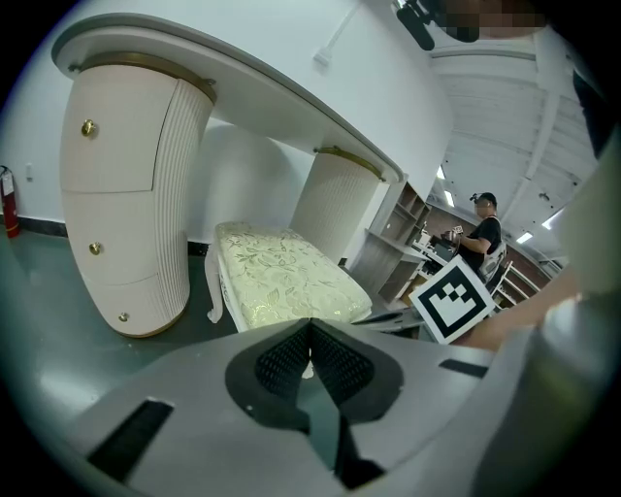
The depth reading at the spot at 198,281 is 56.5 cm.
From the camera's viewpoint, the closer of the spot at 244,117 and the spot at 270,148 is the spot at 244,117.
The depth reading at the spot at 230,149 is 59.7 cm.
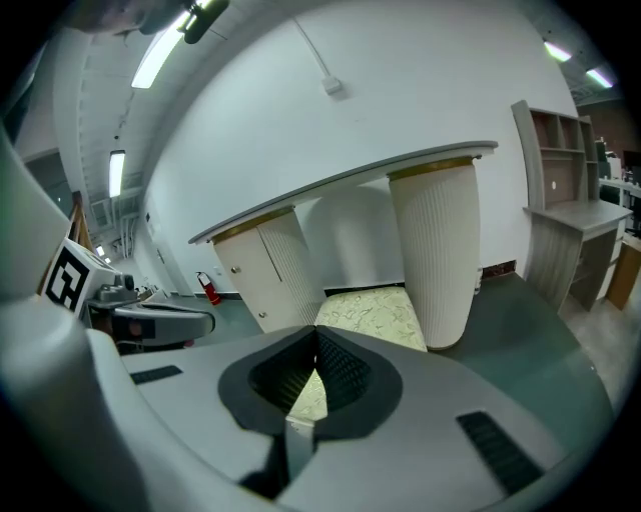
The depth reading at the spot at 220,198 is 109.8 cm.
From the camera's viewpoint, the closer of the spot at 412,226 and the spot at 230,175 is the spot at 412,226.
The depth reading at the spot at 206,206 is 119.5 cm.
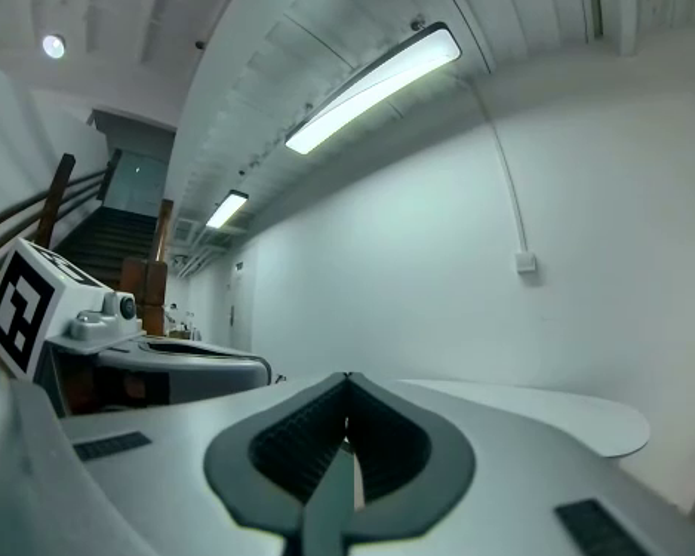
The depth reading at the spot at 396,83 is 85.9 cm.
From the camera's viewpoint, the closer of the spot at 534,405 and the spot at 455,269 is the spot at 534,405.
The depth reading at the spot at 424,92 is 121.1 cm.
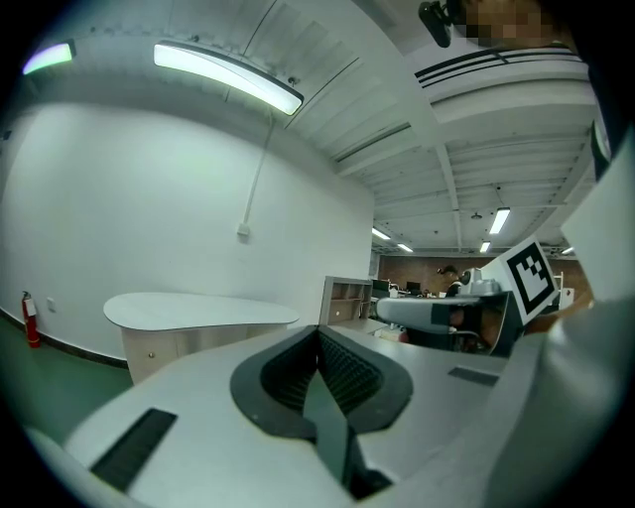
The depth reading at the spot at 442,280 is 393.9 cm.
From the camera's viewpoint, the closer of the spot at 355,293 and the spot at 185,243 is the spot at 185,243.
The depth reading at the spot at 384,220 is 338.1 cm.
